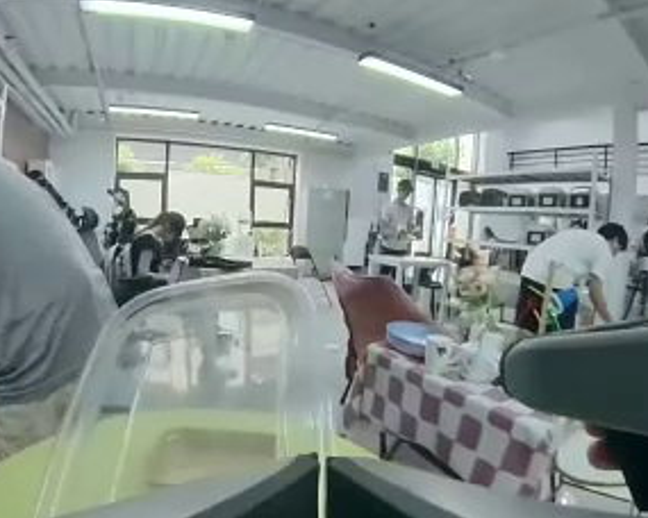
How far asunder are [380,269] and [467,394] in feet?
11.79

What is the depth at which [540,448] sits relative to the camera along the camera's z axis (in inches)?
24.47

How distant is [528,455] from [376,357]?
559 millimetres

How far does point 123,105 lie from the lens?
430.2 cm

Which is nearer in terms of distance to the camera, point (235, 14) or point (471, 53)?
point (235, 14)

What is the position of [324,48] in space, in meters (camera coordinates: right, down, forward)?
(0.006, -2.023, 3.082)

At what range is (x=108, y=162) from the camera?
194.76 inches

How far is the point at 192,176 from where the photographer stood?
5493 mm

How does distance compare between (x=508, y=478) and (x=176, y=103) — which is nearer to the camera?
(x=508, y=478)

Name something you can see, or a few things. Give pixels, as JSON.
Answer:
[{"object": "see-through plastic tub", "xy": [194, 380]}]

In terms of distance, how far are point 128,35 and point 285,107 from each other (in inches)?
95.17

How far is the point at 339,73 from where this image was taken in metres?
4.10

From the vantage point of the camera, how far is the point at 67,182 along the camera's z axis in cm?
469.1

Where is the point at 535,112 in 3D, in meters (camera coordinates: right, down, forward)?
(2.811, -2.013, 4.095)

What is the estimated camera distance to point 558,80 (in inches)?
134.29

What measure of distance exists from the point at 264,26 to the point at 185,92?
2.09 metres

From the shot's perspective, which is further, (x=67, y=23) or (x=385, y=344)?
(x=67, y=23)

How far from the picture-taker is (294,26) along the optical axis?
281.2 centimetres
